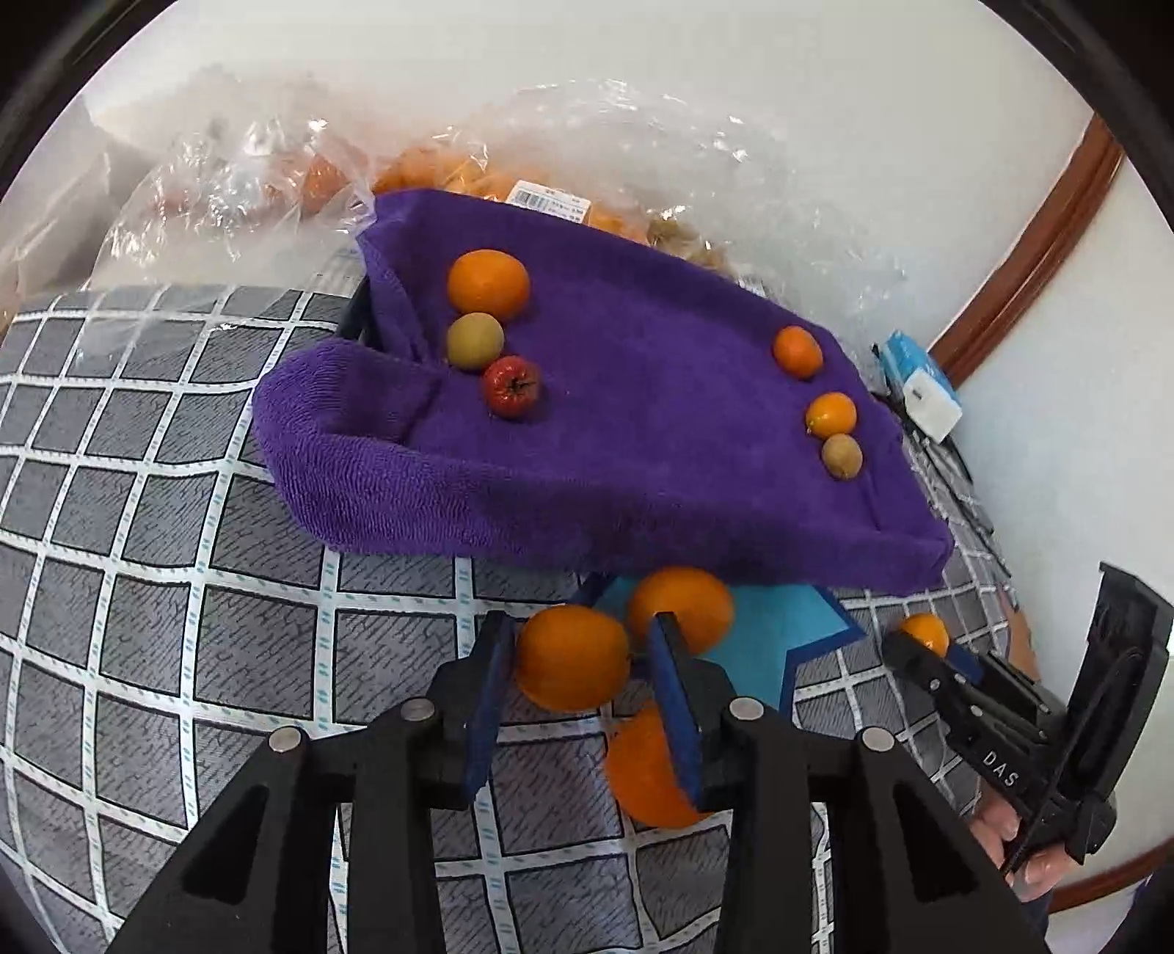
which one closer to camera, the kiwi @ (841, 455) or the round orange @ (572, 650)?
the round orange

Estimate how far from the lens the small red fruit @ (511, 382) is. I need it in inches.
6 inches

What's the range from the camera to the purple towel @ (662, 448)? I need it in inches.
8 inches

